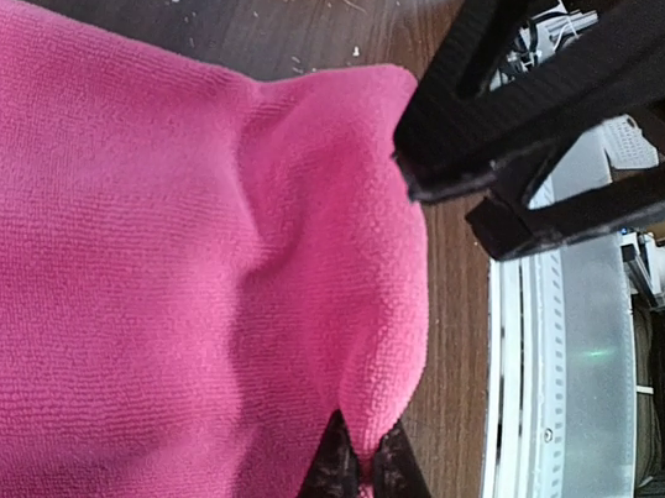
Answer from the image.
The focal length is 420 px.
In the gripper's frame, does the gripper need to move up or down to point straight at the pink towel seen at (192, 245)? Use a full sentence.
In gripper coordinates, pointing straight at the pink towel seen at (192, 245) requires the gripper to move up.
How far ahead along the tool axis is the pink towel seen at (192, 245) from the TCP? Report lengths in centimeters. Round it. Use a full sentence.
To be level with the pink towel seen at (192, 245), the gripper must still advance 2 centimeters.
